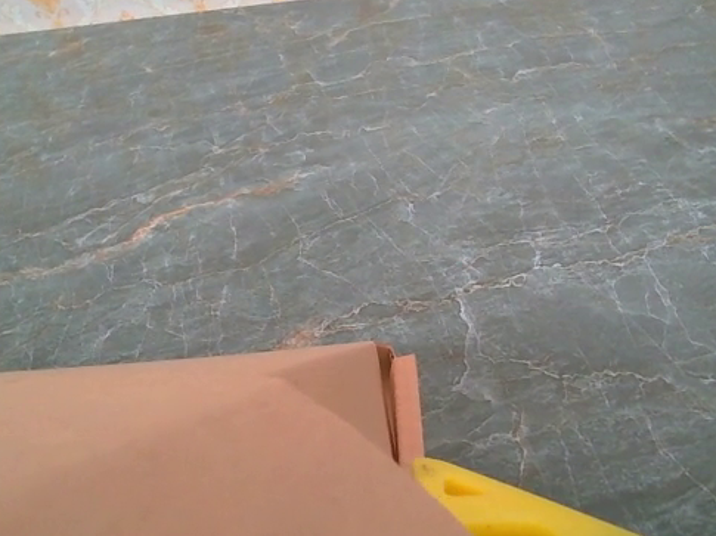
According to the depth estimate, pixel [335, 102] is 13.2 in from the camera.
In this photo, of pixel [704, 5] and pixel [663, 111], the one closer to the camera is pixel [663, 111].
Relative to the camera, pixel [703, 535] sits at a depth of 5.6 in.
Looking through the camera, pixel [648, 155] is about 9.9 in away.
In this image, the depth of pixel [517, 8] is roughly 15.1 in.
